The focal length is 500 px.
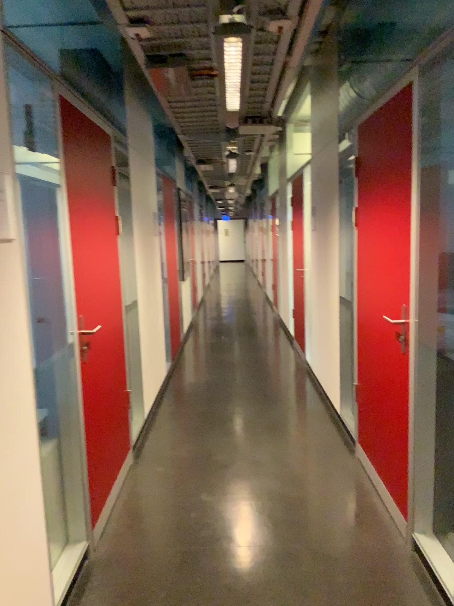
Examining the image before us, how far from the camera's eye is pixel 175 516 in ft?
8.72

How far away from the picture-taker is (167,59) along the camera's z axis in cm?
237

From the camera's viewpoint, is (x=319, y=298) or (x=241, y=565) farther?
(x=319, y=298)

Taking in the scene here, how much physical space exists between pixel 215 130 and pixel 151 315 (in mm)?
1689

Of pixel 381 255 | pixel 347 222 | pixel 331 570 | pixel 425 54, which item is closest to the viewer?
pixel 425 54

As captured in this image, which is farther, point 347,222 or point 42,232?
point 347,222

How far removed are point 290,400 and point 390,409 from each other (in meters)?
1.89

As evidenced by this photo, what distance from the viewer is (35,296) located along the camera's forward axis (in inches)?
84.9

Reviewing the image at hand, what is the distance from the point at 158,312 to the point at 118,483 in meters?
2.10

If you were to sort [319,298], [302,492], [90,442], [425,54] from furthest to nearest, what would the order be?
[319,298], [302,492], [90,442], [425,54]

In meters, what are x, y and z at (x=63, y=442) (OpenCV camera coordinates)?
(-0.73, 0.66, 2.25)

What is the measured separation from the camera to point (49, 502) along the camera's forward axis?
2137mm

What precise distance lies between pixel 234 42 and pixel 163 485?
2.41 meters

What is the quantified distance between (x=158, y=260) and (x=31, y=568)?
3488 millimetres

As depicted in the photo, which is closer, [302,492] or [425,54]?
[425,54]

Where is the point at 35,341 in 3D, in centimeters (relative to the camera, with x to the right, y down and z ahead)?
(-83, 19, 217)

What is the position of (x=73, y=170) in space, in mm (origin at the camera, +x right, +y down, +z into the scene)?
(-709, -584, 2328)

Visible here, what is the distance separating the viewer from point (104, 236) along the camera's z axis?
9.14 feet

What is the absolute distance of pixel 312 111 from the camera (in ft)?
14.8

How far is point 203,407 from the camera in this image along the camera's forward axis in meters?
4.36

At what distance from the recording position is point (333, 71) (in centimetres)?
375

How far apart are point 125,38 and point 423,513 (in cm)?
253

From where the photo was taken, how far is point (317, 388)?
173 inches
